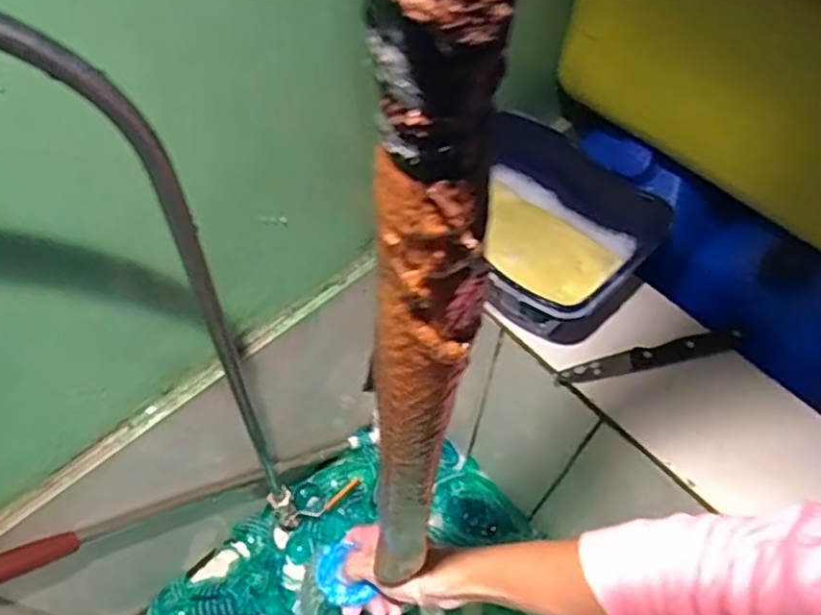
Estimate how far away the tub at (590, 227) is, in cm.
61.1
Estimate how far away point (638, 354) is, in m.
0.581
